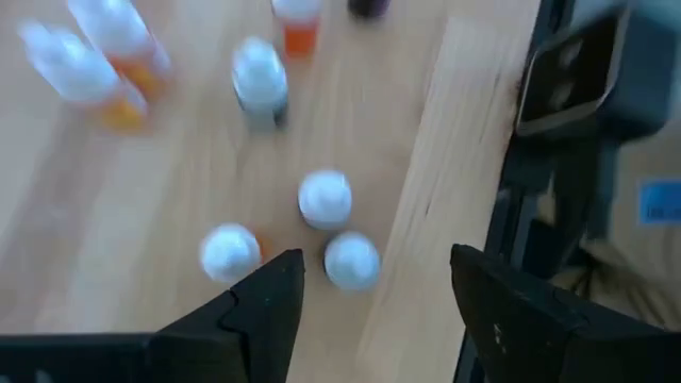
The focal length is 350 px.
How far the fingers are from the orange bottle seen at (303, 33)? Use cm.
approx 9.2 cm
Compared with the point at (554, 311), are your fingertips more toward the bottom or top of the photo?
The fingertips are nearer the top of the photo than the point at (554, 311).
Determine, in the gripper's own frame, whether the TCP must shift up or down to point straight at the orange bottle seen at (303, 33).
It's up in the gripper's frame.
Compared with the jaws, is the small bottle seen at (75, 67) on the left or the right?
Looks like left.
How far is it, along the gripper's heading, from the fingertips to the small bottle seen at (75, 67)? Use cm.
1.0 cm along the approach axis.
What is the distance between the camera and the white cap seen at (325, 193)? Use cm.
About 10.3 cm from the camera.
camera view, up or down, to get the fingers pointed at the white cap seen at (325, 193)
The gripper should go up.
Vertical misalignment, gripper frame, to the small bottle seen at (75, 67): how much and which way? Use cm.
Nudge it 5.6 cm up.
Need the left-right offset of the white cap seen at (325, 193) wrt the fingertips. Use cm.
It comes to 1.5 cm to the left.
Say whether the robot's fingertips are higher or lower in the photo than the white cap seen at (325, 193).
In the photo, the robot's fingertips appear lower than the white cap seen at (325, 193).
